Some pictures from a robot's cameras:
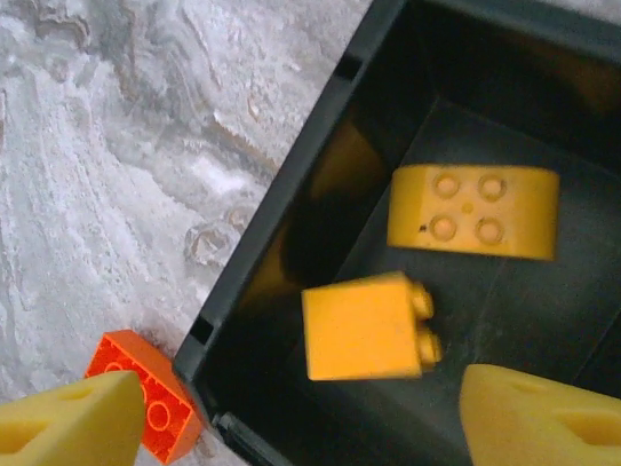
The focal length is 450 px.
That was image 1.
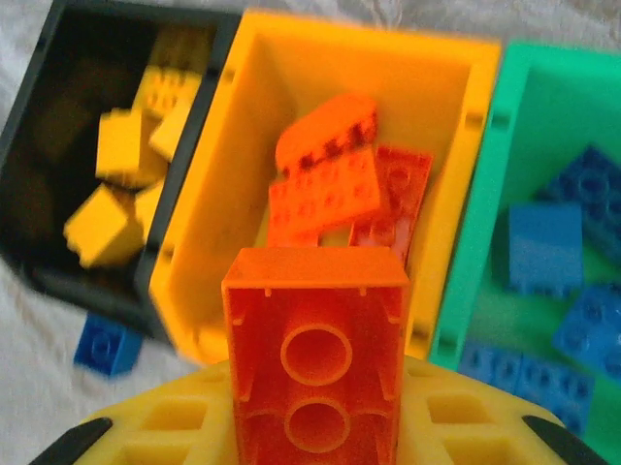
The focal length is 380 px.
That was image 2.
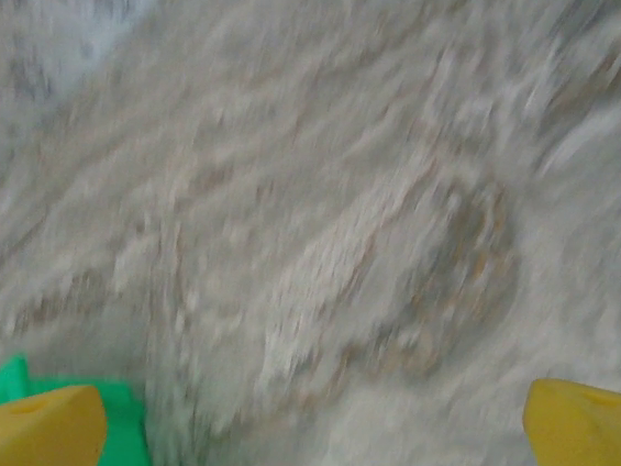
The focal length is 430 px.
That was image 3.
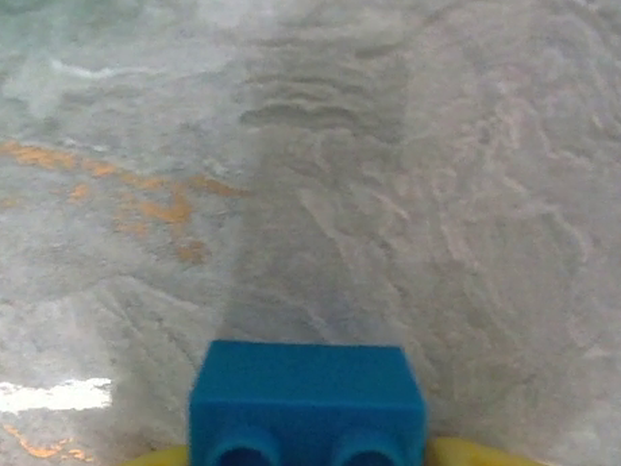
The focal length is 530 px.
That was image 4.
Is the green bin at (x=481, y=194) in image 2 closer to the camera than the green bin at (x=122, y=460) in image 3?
yes
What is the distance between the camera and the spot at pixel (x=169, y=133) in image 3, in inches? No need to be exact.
14 in
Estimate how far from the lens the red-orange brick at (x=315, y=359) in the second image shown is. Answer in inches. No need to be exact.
3 in
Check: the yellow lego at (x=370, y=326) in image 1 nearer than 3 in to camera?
no
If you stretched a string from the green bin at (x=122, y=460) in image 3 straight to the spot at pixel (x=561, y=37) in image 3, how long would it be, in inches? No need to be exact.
13 in
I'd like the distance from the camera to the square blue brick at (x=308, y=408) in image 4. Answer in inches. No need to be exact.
3 in
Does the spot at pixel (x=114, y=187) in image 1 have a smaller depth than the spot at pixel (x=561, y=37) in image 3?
no
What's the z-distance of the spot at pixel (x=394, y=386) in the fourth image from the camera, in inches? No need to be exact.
3 in
